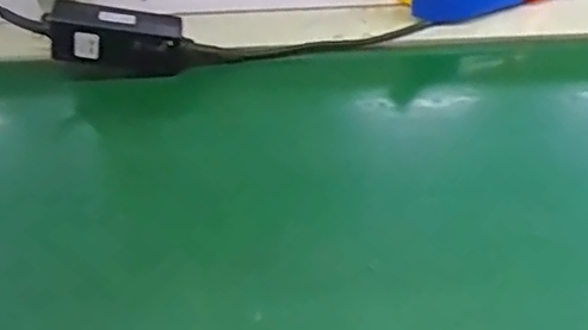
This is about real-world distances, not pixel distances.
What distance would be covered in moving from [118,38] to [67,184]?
0.629 ft

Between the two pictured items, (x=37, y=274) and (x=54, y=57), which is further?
(x=37, y=274)

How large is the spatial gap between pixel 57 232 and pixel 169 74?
225 mm

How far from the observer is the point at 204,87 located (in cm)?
67.4

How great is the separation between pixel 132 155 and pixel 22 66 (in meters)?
0.148

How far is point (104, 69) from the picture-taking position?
2.067 ft

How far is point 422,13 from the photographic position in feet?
2.129

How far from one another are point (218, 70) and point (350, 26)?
0.135 m

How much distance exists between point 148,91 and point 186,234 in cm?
20.2

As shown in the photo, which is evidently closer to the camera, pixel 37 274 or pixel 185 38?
pixel 185 38

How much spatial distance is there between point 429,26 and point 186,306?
0.433 metres

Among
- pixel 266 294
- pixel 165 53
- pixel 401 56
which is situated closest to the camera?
pixel 165 53

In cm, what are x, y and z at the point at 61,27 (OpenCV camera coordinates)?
(-20.4, -12.0, 58.8)

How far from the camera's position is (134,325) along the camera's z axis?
2.633 ft

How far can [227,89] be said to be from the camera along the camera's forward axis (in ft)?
2.259

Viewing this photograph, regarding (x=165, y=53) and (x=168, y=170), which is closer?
(x=165, y=53)

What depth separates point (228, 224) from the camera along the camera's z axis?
0.803 meters

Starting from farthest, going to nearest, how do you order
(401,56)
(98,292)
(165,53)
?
(98,292), (401,56), (165,53)

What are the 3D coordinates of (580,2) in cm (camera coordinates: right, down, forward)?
(27.4, -15.5, 65.1)

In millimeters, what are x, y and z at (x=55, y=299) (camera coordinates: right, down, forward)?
(-263, 149, 749)

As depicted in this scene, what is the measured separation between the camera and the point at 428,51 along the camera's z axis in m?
0.674

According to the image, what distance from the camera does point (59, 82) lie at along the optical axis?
635mm

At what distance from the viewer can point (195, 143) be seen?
2.388ft
